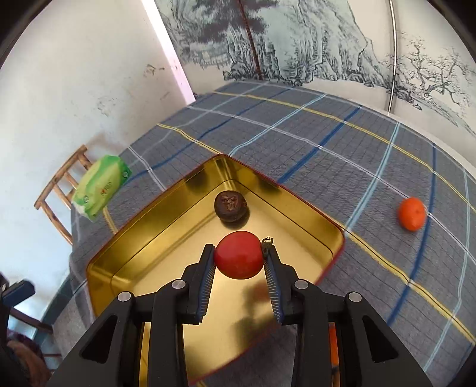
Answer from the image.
Moving the green packet @ (109, 172) away from the photo's centre by pulling: which side is the puller on, right or left?
=> Left
In 'from the camera, the green packet @ (109, 172) is on the ___ of the dark brown fruit @ (230, 203)', which option is incorrect, left or right?
=> Right
